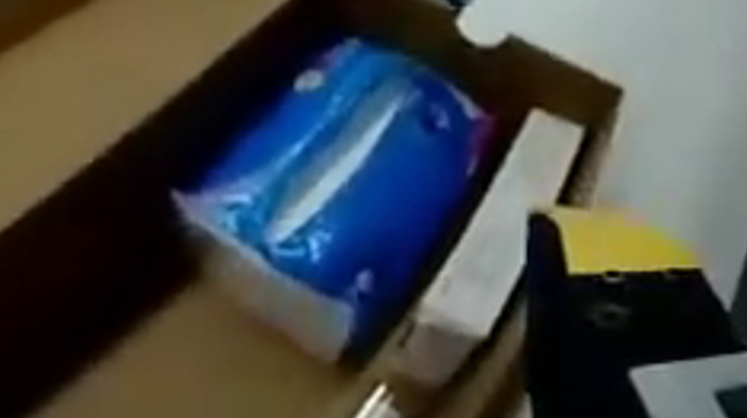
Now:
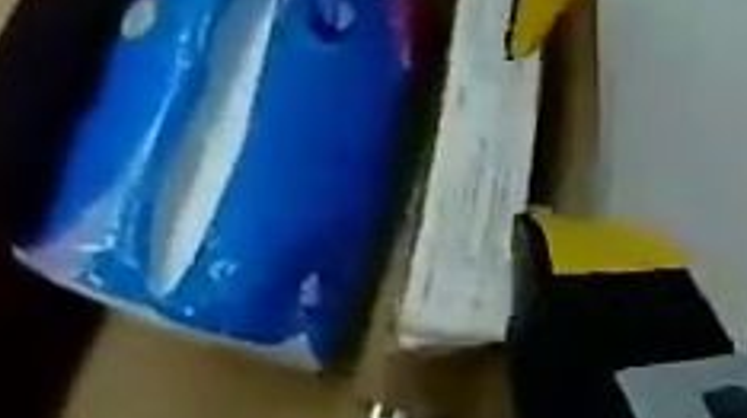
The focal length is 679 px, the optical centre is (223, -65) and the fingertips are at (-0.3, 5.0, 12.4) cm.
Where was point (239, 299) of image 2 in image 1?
[322, 260]
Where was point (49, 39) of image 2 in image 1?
[234, 79]
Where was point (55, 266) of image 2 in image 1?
[201, 209]
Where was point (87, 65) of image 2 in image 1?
[263, 99]
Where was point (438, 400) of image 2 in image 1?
[417, 401]
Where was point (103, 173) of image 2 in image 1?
[259, 160]
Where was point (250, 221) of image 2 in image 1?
[346, 217]
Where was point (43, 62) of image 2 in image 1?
[226, 91]
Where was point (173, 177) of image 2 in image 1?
[302, 178]
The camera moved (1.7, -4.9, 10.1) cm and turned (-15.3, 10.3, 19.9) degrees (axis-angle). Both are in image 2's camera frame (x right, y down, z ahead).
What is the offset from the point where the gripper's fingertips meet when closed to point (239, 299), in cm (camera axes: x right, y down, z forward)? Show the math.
Match in image 1: (322, 260)
Lens distortion: large, but it has little effect on this depth
Corrected for the turn = (322, 260) rotated by (15.3, -10.3, -19.9) degrees = (263, 30)
Disparity in y = 30 - 299 = -269 px
Pixels from centre = 30 - (-65) = 95 px
Depth = (focal length · move down - pixels from centre · move ahead) / disparity = (679 · (-4.9) - 95 · 10.1) / (-269) = (-3327.1 - 959.5) / (-269) = -4286.6 / (-269) = 15.9 cm
Right of the camera ≈ 0.4 cm
Down from the camera ≈ 9.5 cm
From the fingertips = (right, down, depth) - fingertips = (0.4, 9.5, 15.9) - (-0.3, 5.0, 12.4) = (0.7, 4.5, 3.5) cm
Would closing now pinch that exact spot? no
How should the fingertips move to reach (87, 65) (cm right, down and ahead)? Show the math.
Match in image 1: (263, 99)
Lens distortion: small
Corrected for the turn = (263, 99) rotated by (15.3, -10.3, -19.9) degrees = (164, -84)
Disparity in y = -84 - 65 = -149 px
Pixels from centre = -84 - (-65) = -19 px
Depth = (focal length · move down - pixels from centre · move ahead) / disparity = (679 · (-4.9) - (-19) · 10.1) / (-149) = (-3327.1 - (-191.9)) / (-149) = -3135.2 / (-149) = 21.0 cm
Right of the camera = (x - centre x) · depth / focal length = (87 - 223) · 21.0 / 679 = -4.2 cm
Down from the camera = (y - centre y) · depth / focal length = (65 - (-65)) · 21.0 / 679 = 4.0 cm
From the fingertips = (right, down, depth) - fingertips = (-4.2, 4.0, 21.0) - (-0.3, 5.0, 12.4) = (-3.9, -1.0, 8.6) cm
Would closing now pinch that exact spot? no
